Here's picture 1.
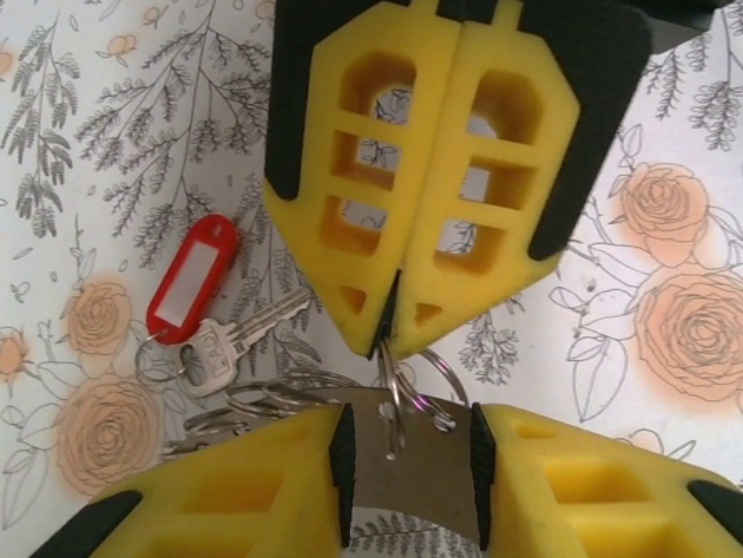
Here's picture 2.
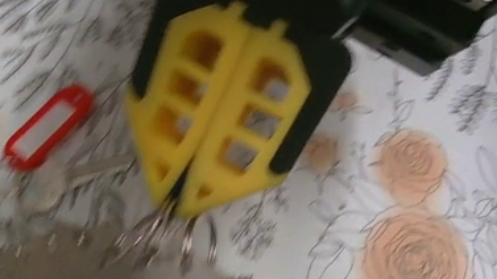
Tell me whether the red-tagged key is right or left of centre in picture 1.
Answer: left
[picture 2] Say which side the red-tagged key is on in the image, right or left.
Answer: left
